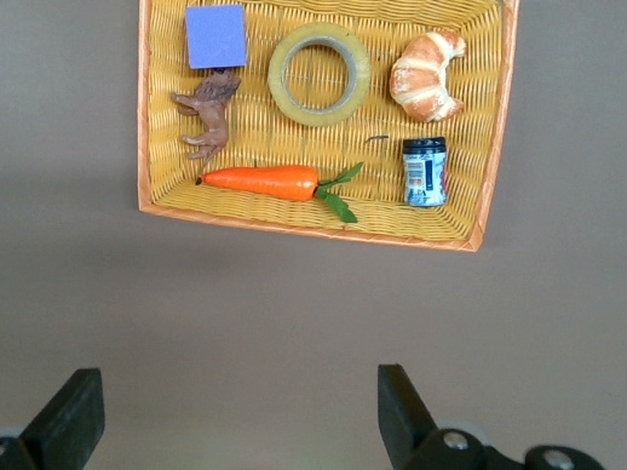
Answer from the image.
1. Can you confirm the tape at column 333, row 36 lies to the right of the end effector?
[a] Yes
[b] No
[a]
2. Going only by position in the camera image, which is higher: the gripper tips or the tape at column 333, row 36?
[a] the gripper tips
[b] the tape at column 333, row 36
[b]
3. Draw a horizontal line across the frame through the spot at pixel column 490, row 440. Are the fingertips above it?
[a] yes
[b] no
[a]
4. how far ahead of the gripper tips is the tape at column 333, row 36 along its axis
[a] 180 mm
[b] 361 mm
[b]
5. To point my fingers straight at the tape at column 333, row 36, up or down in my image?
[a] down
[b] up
[b]
